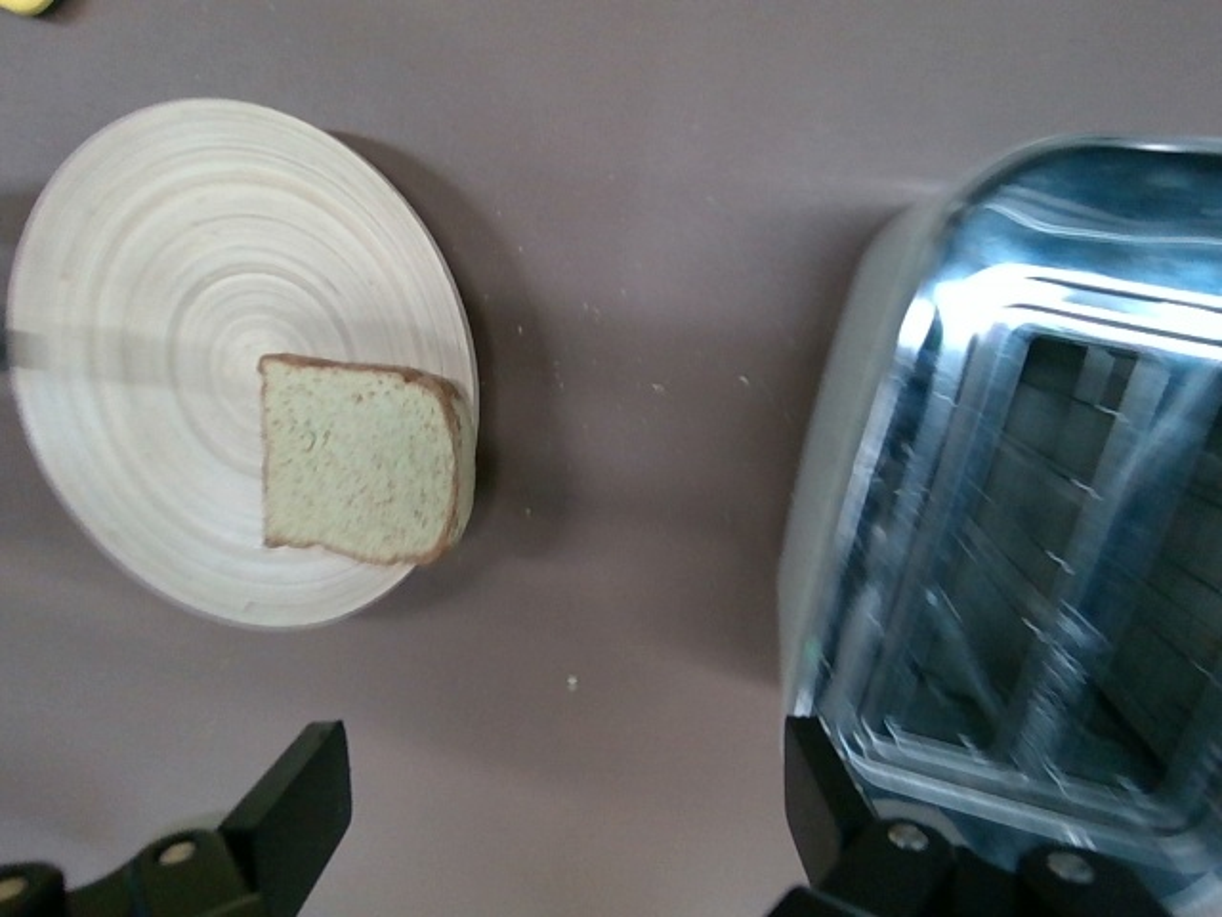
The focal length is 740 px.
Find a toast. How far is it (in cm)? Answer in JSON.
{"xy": [361, 461], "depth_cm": 42.6}
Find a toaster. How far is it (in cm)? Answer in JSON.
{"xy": [1030, 535], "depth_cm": 24.1}
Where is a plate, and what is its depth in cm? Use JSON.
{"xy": [151, 266], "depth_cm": 44.4}
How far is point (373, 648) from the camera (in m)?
0.49
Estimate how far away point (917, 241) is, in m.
0.22
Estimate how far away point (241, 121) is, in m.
0.40
